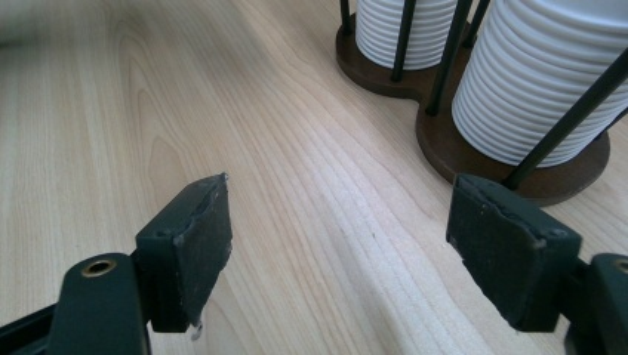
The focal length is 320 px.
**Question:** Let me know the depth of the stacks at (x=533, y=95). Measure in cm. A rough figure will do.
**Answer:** Around 14 cm.

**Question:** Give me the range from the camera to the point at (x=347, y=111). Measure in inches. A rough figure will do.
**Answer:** Around 9 in.

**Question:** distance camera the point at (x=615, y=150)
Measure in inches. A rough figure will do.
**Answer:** Close to 8 in.

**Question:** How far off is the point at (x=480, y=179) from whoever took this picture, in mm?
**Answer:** Depth: 91 mm.

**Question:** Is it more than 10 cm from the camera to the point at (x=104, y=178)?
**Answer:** Yes

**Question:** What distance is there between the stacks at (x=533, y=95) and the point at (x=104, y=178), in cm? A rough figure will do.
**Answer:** It comes to 26 cm.

